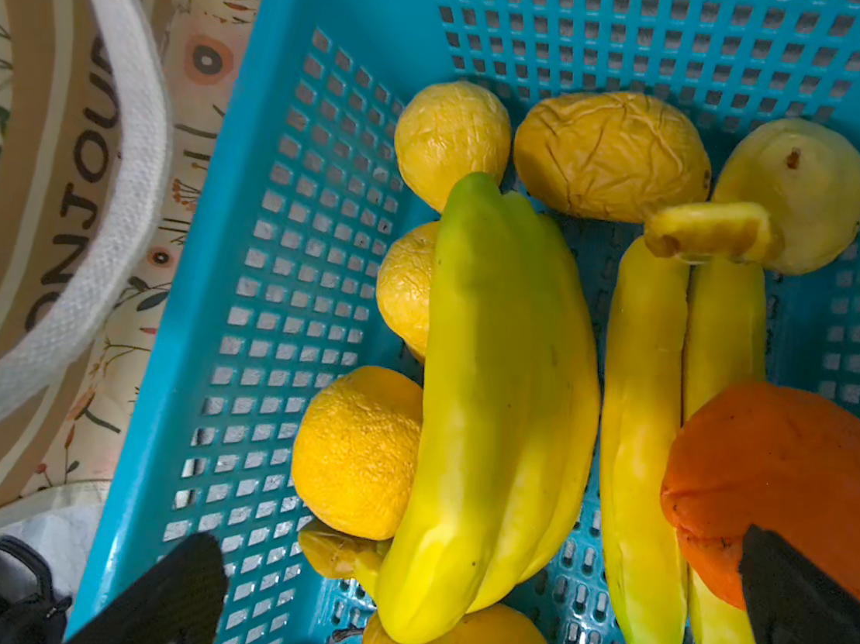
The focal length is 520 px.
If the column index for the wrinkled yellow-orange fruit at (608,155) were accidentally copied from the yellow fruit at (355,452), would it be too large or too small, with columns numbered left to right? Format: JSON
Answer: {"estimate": "too small"}
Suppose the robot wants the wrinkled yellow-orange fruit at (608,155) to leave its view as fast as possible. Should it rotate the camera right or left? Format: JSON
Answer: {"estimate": "left"}
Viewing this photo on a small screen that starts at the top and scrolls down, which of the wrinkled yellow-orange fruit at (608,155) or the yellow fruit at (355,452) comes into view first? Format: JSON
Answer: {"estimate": "the wrinkled yellow-orange fruit"}
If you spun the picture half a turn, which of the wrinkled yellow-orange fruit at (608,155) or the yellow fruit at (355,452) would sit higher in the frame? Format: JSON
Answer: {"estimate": "the yellow fruit"}
